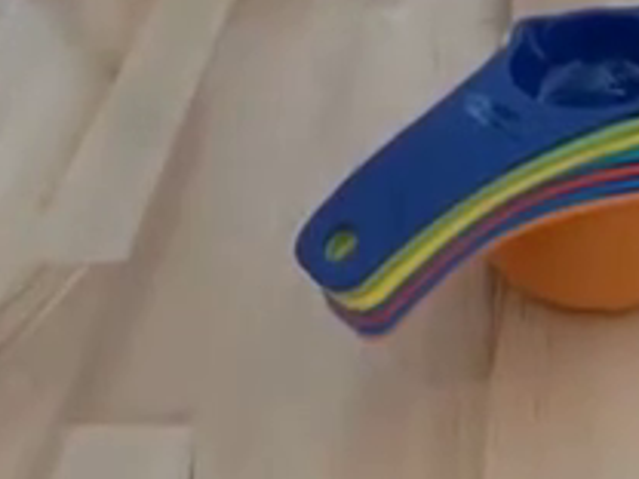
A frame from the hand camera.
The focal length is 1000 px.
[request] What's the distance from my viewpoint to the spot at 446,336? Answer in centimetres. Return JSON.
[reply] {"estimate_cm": 32.2}
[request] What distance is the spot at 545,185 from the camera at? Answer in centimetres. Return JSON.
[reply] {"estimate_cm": 27.2}
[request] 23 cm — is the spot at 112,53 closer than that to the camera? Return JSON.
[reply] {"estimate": false}
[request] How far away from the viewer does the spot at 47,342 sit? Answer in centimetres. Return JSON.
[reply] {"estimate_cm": 35.4}
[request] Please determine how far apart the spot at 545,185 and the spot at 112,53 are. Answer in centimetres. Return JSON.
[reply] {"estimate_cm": 29.7}
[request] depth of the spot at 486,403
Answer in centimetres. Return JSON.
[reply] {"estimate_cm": 29.9}
